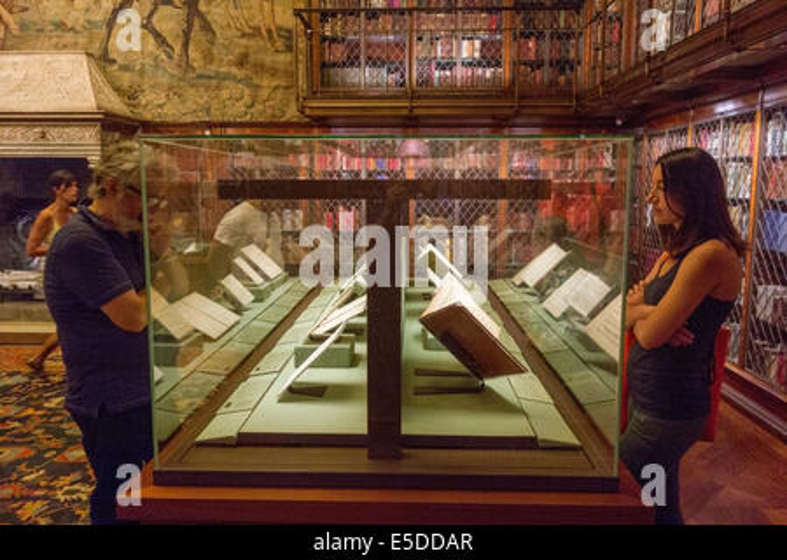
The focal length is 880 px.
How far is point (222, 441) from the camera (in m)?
2.20
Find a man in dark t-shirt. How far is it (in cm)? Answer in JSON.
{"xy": [104, 324], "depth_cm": 250.4}
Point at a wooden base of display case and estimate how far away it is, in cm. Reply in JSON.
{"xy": [385, 503], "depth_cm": 204.6}
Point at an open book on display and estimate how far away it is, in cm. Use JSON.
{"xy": [467, 331], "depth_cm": 231.2}
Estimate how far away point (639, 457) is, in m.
2.52
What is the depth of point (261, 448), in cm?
218.6
